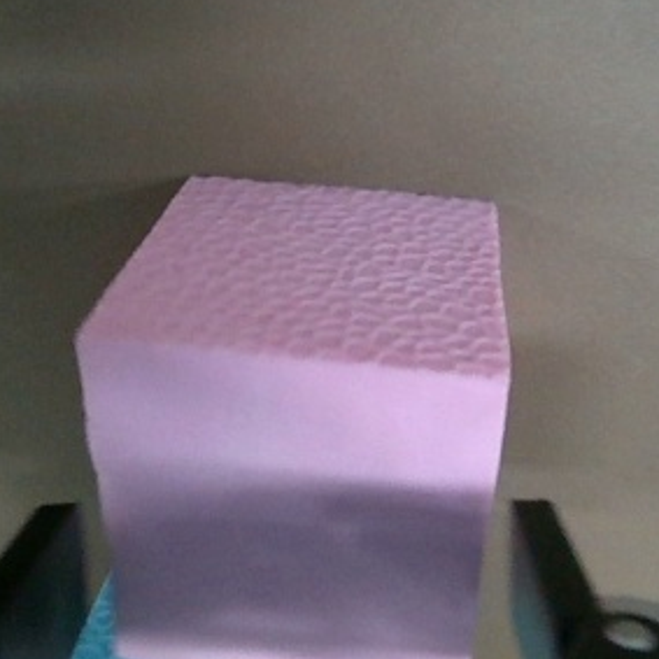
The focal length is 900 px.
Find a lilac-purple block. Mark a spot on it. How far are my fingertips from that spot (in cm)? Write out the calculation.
Where the fingertips would meet: pixel (297, 527), depth ≈ 16.4 cm
Lilac-purple block: pixel (299, 420), depth ≈ 12.0 cm
Forward = object depth − fingertip depth = 12.0 − 16.4 = -4.4 cm
Right of the fingertips ≈ 0.3 cm
Down from the fingertips ≈ -3.0 cm
Total distance = √(forward² + right² + down²) = √((-4.4)² + 0.3² + (-3.0)²) = 5.3 cm
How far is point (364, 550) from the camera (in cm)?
12.7
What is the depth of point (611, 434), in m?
0.19
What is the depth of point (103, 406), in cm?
12.2
